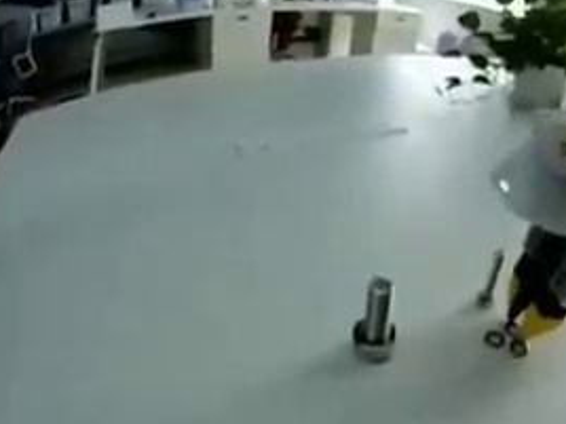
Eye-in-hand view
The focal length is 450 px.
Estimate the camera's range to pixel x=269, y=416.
29.4cm

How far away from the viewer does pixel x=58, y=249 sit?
49.1cm

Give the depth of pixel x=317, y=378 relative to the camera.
32.0cm

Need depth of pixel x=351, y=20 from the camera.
346.1cm

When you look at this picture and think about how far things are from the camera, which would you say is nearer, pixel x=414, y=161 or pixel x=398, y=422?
pixel x=398, y=422

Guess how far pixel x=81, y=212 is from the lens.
56.2cm

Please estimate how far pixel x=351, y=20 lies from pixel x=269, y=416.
364.5cm

